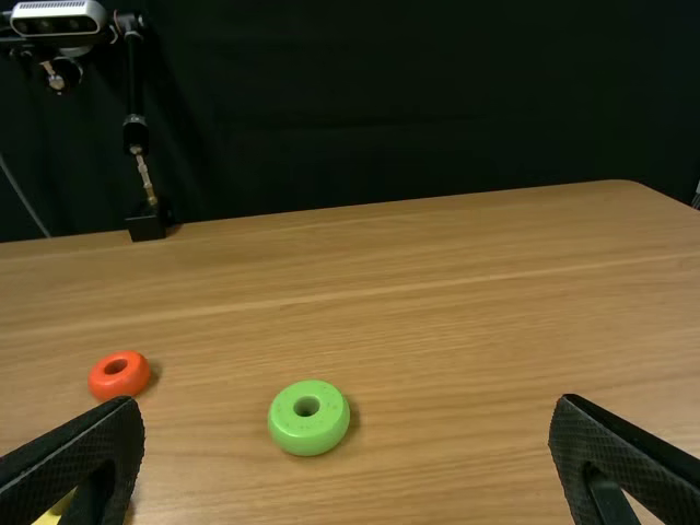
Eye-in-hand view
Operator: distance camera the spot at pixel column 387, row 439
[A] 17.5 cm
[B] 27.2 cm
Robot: [B] 27.2 cm
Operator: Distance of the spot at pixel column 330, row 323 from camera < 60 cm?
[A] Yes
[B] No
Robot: [A] Yes
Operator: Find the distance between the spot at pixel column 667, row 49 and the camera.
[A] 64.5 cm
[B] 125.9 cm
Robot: [A] 64.5 cm
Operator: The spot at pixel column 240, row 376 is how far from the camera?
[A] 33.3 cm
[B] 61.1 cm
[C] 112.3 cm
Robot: [A] 33.3 cm
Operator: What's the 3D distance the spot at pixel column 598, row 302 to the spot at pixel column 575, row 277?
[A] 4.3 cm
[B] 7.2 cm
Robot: [A] 4.3 cm
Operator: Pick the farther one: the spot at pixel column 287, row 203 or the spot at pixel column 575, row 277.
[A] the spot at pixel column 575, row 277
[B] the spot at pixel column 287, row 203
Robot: [B] the spot at pixel column 287, row 203
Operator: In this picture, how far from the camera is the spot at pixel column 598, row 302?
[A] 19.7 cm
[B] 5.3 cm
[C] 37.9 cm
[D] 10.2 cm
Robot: [C] 37.9 cm
